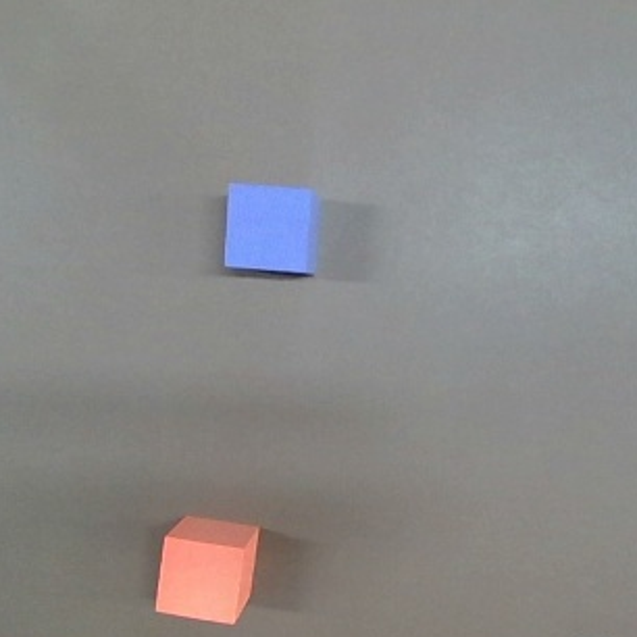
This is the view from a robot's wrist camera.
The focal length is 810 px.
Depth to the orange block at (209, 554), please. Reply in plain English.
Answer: The distance from the camera to the orange block at (209, 554) is 23.9 in.
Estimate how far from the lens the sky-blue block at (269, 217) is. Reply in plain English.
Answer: The sky-blue block at (269, 217) appears at a camera distance of 22.8 in.
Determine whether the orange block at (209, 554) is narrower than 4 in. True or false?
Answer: true
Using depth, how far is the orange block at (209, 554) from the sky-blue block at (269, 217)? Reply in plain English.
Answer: From the orange block at (209, 554) to the sky-blue block at (269, 217) it is 10.0 in.
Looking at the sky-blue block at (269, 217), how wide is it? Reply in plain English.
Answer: A gripper closing on the sky-blue block at (269, 217) needs an opening of about 2.5 in.
